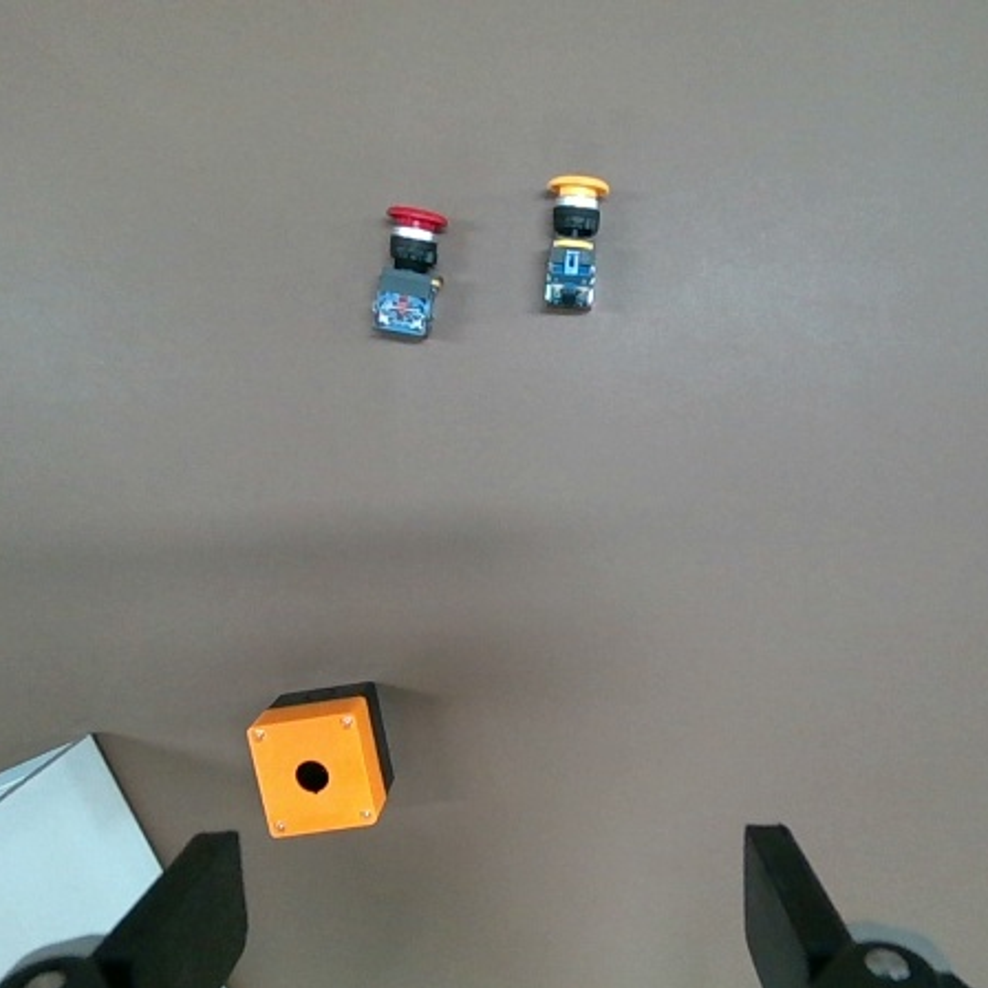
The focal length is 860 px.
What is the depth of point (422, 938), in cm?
63.6
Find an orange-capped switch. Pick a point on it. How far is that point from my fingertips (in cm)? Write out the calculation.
Where the fingertips would meet: pixel (493, 843), depth: about 16.4 cm
Orange-capped switch: pixel (320, 759), depth: about 54.8 cm
Forward = object depth - fingertip depth = 54.8 - 16.4 = 38.4 cm
Right of the fingertips: about -13.7 cm
Down from the fingertips: about 8.6 cm
Distance = sqrt(forward^2 + right^2 + down^2) = sqrt(38.4^2 + (-13.7)^2 + 8.6^2) = 41.7 cm
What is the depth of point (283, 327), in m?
0.566
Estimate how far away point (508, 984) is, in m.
0.641
